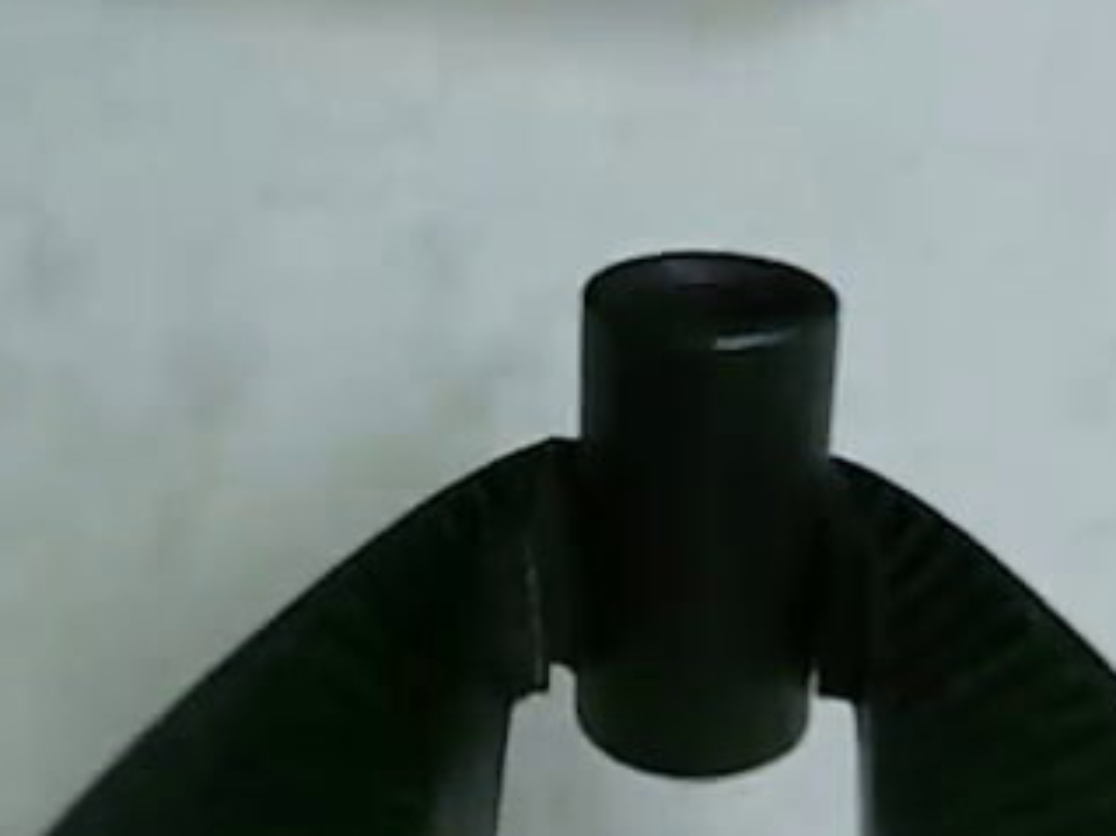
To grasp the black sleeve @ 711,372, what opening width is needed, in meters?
0.018 meters or so.
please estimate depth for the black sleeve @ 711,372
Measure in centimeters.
11.5 centimeters or so.
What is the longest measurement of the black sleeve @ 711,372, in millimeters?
It measures roughly 43 millimeters.
